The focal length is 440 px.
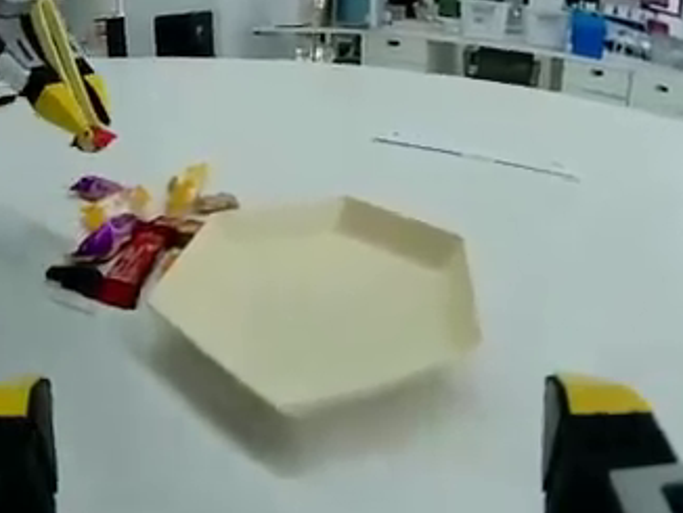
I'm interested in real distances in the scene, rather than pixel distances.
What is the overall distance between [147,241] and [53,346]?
124 millimetres

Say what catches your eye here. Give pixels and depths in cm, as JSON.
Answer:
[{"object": "red snack", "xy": [89, 139], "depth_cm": 29.6}, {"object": "tray", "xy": [319, 300], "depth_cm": 30.3}]

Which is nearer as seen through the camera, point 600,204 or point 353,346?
point 353,346

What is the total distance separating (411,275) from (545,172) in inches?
12.36

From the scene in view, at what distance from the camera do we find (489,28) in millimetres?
2090

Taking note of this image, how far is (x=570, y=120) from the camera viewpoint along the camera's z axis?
2.490ft

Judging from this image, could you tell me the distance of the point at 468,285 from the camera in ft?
0.901

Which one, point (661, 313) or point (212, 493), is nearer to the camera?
point (212, 493)

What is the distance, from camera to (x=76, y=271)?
0.299m

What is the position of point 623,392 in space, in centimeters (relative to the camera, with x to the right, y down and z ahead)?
(7.1, 3.7, 9.1)

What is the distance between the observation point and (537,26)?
207.3 centimetres

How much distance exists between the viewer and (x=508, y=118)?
744 millimetres

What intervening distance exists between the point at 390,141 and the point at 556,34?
214.6 cm

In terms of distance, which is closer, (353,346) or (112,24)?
(353,346)

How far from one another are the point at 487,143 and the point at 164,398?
0.551 meters

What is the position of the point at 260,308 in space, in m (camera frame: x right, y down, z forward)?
(-0.053, 0.036, 0.292)

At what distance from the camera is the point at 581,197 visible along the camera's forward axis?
463mm

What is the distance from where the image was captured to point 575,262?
1.152ft
